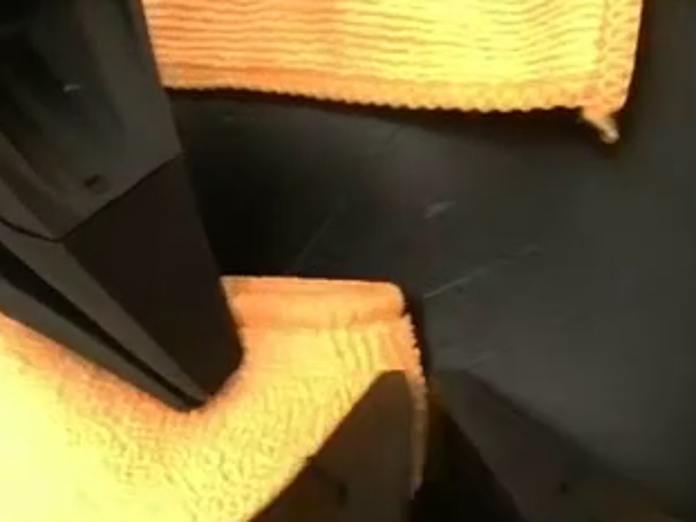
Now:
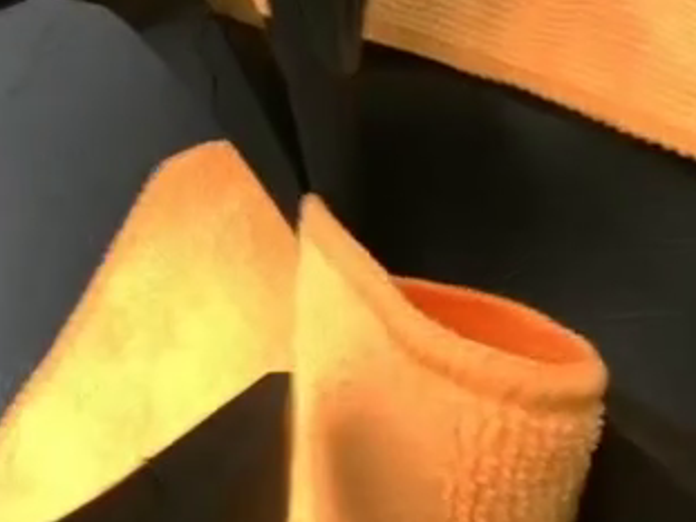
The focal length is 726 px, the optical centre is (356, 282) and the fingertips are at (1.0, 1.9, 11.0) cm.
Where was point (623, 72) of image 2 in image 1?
[329, 38]
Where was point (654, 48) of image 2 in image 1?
[353, 2]
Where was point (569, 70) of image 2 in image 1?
[277, 53]
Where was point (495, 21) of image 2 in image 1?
[189, 24]
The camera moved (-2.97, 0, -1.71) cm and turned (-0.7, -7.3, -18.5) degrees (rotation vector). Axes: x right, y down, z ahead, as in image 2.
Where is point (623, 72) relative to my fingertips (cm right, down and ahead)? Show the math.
In image 1: (329, 38)
Lens distortion: small
Corrected for the turn = (329, 38) rotated by (0.7, 7.3, 18.5) degrees = (502, 45)
Shift in x = 502 - 623 = -121 px
Pixels from centre = 502 - 356 = 146 px
Depth = (focal length · move right - pixels from centre · move ahead) / shift = (726 · (-2.97) - 146 · (-1.71)) / (-121) = (-2156.22 - (-249.66)) / (-121) = -1906.56 / (-121) = 15.8 cm
Right of the camera = (x - centre x) · depth / focal length = (623 - 356) · 15.8 / 726 = 5.8 cm
Down from the camera = (y - centre y) · depth / focal length = (72 - 282) · 15.8 / 726 = -4.6 cm
From the fingertips = (right, down, depth) - fingertips = (5.8, -4.6, 15.8) - (1.0, 1.9, 11.0) = (4.8, -6.5, 4.8) cm
Would the fingertips close on that exact spot? no
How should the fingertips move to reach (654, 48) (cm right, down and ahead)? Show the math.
In image 1: (353, 2)
Lens distortion: small
Corrected for the turn = (353, 2) rotated by (0.7, 7.3, 18.5) degrees = (537, 16)
Shift in x = 537 - 654 = -117 px
Pixels from centre = 537 - 356 = 181 px
Depth = (focal length · move right - pixels from centre · move ahead) / shift = (726 · (-2.97) - 181 · (-1.71)) / (-117) = (-2156.22 - (-309.51)) / (-117) = -1846.71 / (-117) = 15.8 cm
Right of the camera = (x - centre x) · depth / focal length = (654 - 356) · 15.8 / 726 = 6.5 cm
Down from the camera = (y - centre y) · depth / focal length = (48 - 282) · 15.8 / 726 = -5.1 cm
From the fingertips = (right, down, depth) - fingertips = (6.5, -5.1, 15.8) - (1.0, 1.9, 11.0) = (5.5, -7.0, 4.8) cm
Would the fingertips close on that exact spot? no
